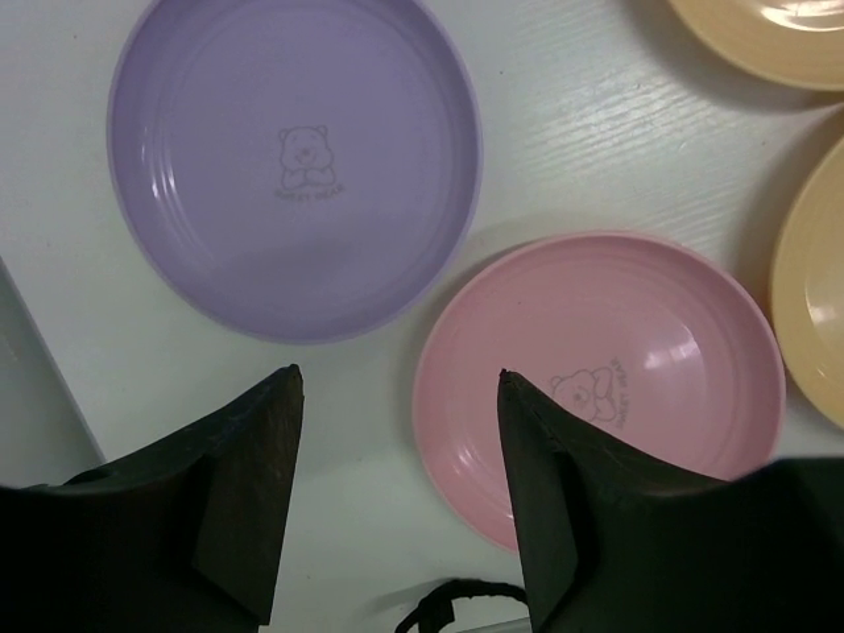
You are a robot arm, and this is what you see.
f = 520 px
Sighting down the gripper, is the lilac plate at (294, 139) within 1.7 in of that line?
No

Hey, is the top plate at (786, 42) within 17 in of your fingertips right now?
Yes

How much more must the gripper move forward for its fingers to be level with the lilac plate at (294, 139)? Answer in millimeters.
About 179 mm

